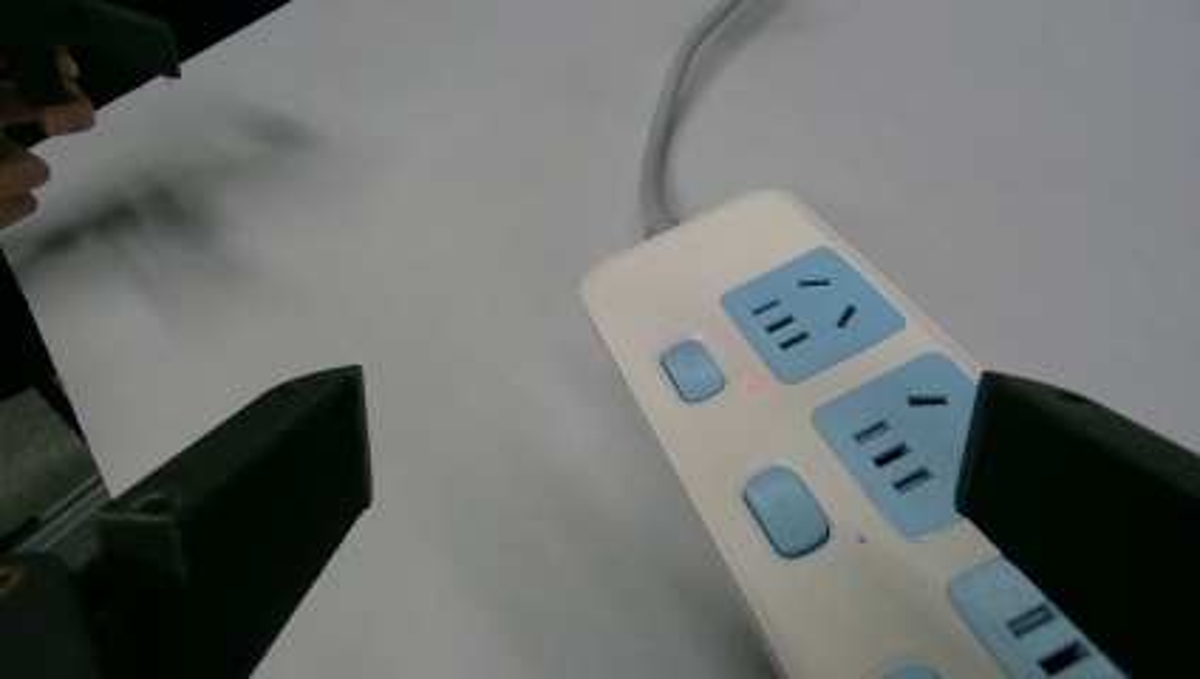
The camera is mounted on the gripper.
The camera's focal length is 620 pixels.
> Determine whether the blue socket located at column 810, row 312 is wider than 5 cm. True or false?
False
> I want to know how far the small red light located at column 751, row 383 is from the blue socket located at column 810, row 312. Report lengths in cm.
2.5 cm
